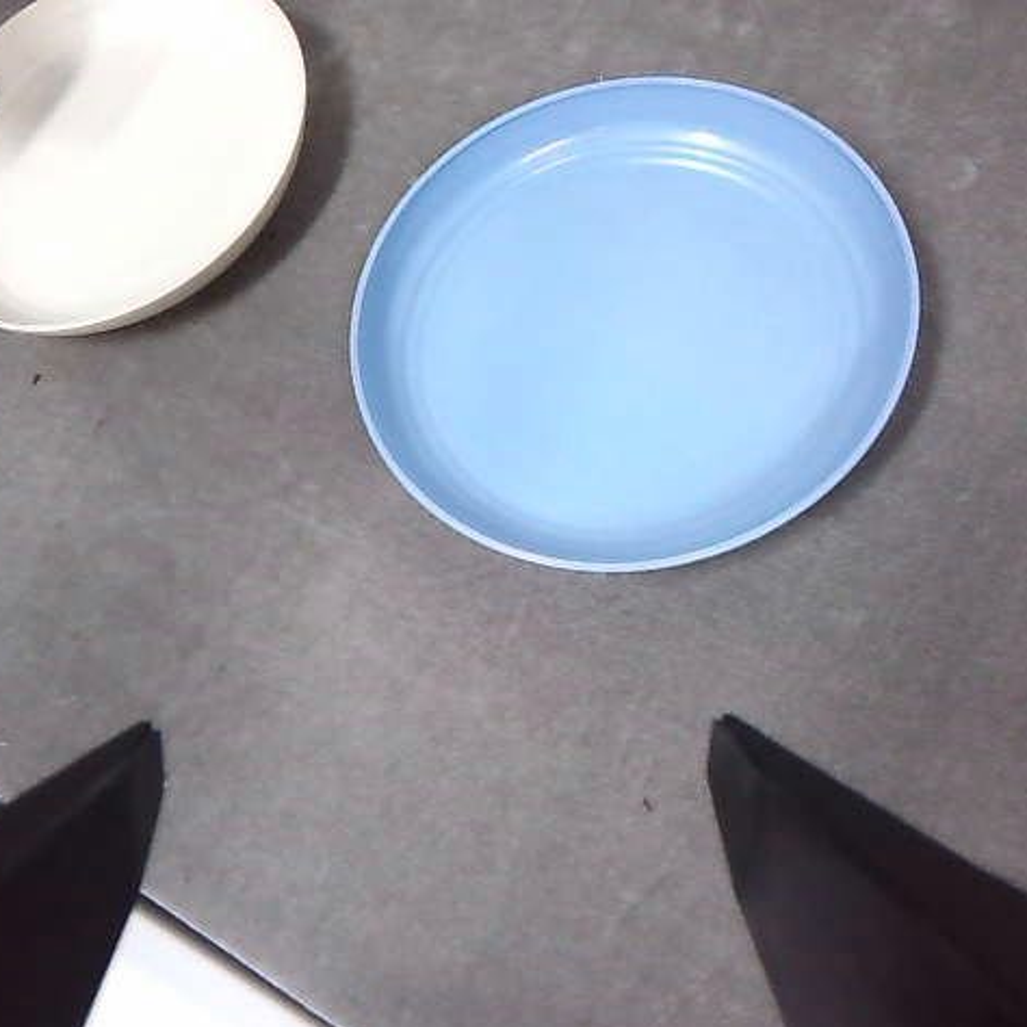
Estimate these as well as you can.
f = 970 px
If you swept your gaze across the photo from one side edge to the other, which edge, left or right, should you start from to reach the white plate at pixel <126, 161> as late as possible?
right
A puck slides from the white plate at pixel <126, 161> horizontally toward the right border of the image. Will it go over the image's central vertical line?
yes
